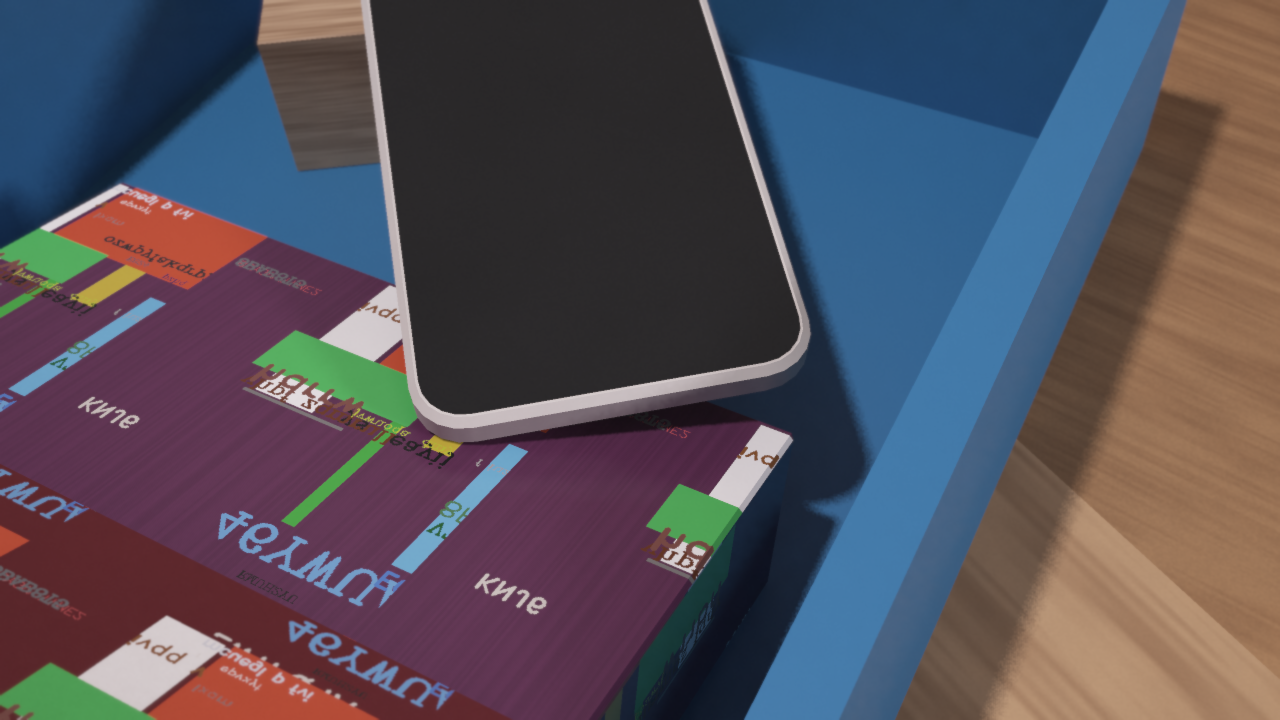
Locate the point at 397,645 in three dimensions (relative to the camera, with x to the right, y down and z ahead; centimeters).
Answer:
(-3.7, 4.4, 20.8)

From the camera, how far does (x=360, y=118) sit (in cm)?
35.8

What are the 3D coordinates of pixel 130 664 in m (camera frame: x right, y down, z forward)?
(-0.063, 0.037, 0.167)

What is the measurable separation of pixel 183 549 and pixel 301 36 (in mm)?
161

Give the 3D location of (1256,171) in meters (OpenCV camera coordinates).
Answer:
(0.161, -0.049, 0.356)

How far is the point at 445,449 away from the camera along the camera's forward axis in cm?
24.6

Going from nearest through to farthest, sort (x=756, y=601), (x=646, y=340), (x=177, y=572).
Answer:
(x=177, y=572), (x=646, y=340), (x=756, y=601)

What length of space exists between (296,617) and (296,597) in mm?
31

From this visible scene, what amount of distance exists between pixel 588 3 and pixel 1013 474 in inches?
5.45

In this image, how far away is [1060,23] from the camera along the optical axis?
0.34 metres

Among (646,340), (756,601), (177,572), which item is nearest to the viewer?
(177,572)

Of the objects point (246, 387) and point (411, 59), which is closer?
point (246, 387)

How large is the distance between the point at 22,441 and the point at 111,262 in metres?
0.06

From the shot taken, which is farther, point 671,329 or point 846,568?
point 671,329

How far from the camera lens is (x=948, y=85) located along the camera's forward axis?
14.36 inches

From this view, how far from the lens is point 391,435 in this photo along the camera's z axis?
0.25 m

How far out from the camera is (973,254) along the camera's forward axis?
33.7cm

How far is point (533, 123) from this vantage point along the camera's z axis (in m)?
0.28

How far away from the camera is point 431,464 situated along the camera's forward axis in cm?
24.2

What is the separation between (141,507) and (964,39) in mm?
234

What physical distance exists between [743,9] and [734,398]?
0.13 m

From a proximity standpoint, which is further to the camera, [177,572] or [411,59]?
[411,59]

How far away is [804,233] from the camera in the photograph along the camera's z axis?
34.4cm
